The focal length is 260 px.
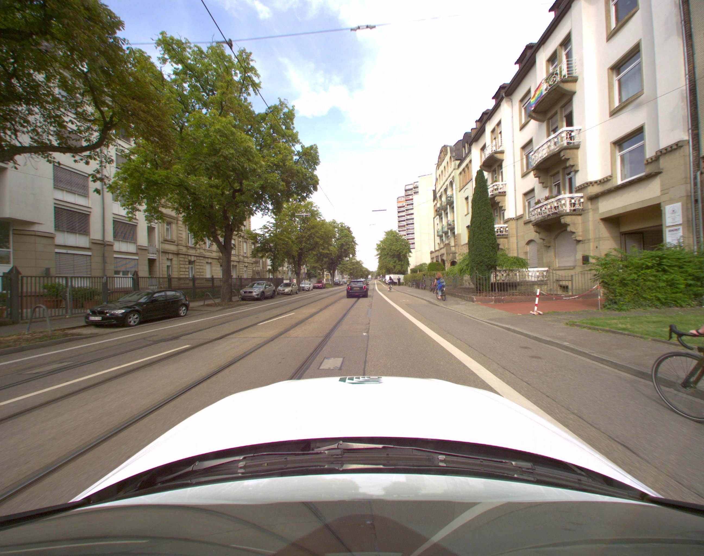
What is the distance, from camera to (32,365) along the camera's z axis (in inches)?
206

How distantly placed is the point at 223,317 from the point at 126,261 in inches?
681

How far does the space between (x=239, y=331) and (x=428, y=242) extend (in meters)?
59.0

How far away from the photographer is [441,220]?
42.8 meters

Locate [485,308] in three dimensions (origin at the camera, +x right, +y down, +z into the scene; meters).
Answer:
(5.64, 1.40, 11.54)

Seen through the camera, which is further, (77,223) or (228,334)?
(77,223)

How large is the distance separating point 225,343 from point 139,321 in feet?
24.5

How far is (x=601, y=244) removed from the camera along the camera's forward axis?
12.9 m

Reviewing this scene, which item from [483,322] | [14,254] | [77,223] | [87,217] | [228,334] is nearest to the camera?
[228,334]

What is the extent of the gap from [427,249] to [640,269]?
54.6 m

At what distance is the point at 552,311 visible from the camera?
31.2 ft

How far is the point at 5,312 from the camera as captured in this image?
10.6 metres

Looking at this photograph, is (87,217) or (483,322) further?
(87,217)

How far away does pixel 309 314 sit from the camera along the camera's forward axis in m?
11.5

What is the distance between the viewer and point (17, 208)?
15.1m

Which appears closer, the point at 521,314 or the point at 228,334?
the point at 228,334

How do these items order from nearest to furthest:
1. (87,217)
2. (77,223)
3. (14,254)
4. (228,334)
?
(228,334) < (14,254) < (87,217) < (77,223)

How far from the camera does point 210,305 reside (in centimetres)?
1734

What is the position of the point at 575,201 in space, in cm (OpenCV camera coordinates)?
(1135, -386, 1366)

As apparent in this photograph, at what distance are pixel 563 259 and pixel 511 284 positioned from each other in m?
3.11

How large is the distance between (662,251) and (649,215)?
4.22 meters

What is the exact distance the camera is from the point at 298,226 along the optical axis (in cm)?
3355

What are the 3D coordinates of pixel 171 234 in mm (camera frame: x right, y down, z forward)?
(-19047, -4215, 27053)
